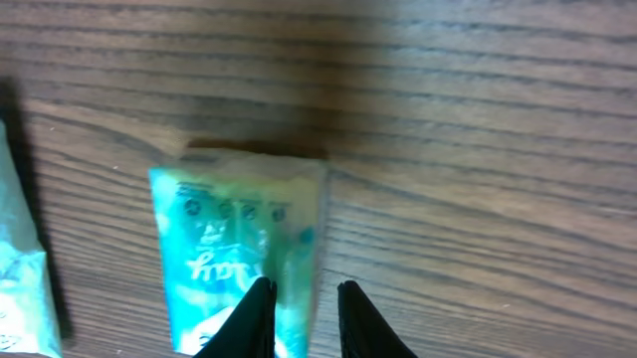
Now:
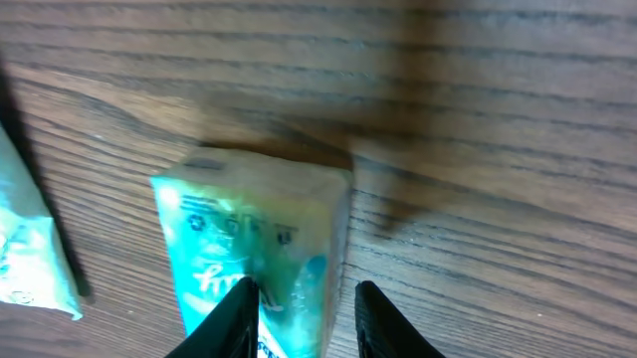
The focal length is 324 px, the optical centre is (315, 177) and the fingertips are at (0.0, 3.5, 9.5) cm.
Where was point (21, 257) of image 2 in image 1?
[10, 295]
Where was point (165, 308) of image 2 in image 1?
[162, 342]
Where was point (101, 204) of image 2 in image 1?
[104, 235]
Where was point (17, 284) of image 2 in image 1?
[1, 327]
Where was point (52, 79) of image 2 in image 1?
[75, 114]
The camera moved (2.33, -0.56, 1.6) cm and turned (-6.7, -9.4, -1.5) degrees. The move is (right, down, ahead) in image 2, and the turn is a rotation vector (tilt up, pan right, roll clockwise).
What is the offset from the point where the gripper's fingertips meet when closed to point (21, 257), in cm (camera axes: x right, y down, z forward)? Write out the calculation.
In image 1: (10, 295)
Lens distortion: small
Corrected for the turn = (10, 295) rotated by (6.7, 9.4, 1.5) degrees = (103, 236)
Parallax in x = 103 - 21 = 82 px
Pixels from centre = 103 - 315 = -212 px
Depth = (focal length * move right - pixels from centre * move ahead) / parallax = (324 * 2.33 - (-212) * 1.6) / 82 = (754.92 - (-339.2)) / 82 = 1094.12 / 82 = 13.3 cm
Right of the camera = (x - centre x) * depth / focal length = (21 - 315) * 13.3 / 324 = -12.1 cm
Down from the camera = (y - centre y) * depth / focal length = (257 - 177) * 13.3 / 324 = 3.3 cm
Offset = (right, down, depth) - fingertips = (-12.1, 3.3, 13.3) - (0.0, 3.5, 9.5) = (-12.1, -0.2, 3.8) cm
If I closed now, would that point be between the fingertips? no
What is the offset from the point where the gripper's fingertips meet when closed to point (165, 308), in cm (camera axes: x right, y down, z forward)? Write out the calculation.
In image 1: (162, 342)
Lens distortion: small
Corrected for the turn = (162, 342) rotated by (6.7, 9.4, 1.5) degrees = (225, 286)
Parallax in x = 225 - 165 = 60 px
Pixels from centre = 225 - 315 = -90 px
Depth = (focal length * move right - pixels from centre * move ahead) / parallax = (324 * 2.33 - (-90) * 1.6) / 60 = (754.92 - (-144)) / 60 = 898.92 / 60 = 15.0 cm
Right of the camera = (x - centre x) * depth / focal length = (165 - 315) * 15.0 / 324 = -6.9 cm
Down from the camera = (y - centre y) * depth / focal length = (308 - 177) * 15.0 / 324 = 6.1 cm
Offset = (right, down, depth) - fingertips = (-6.9, 6.1, 15.0) - (0.0, 3.5, 9.5) = (-6.9, 2.6, 5.5) cm
If I closed now, would that point be between the fingertips? no
